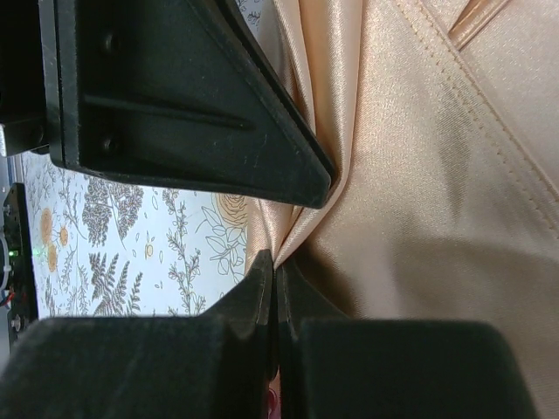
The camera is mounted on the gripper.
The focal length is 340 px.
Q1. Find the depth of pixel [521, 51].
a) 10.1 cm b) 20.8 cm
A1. a

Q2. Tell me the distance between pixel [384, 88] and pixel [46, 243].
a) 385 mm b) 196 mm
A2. a

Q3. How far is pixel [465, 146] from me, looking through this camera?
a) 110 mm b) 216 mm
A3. a

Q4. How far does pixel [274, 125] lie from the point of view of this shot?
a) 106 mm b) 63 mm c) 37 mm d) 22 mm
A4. a

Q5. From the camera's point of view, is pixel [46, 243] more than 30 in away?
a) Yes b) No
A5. b

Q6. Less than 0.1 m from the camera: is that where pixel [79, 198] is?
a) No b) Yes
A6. a

